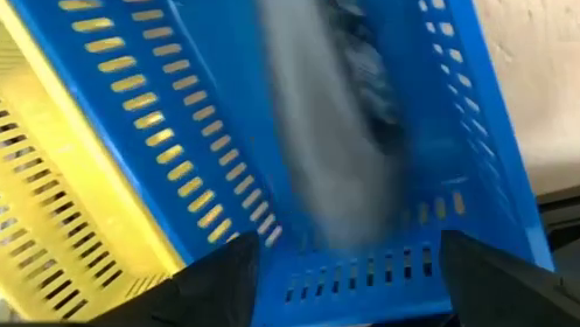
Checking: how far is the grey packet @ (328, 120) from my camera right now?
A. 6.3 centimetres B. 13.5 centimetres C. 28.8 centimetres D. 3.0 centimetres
B
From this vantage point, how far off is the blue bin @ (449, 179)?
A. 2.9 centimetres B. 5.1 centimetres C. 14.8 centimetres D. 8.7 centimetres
C
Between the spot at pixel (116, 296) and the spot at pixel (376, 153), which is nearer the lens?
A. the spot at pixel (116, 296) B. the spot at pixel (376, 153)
B
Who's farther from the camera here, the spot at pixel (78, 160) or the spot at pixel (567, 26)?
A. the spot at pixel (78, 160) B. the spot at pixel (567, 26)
A
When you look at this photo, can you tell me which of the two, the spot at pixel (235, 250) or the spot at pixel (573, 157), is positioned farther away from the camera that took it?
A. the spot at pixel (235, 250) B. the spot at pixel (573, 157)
B
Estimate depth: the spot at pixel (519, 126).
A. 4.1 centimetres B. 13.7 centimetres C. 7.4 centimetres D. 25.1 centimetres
B
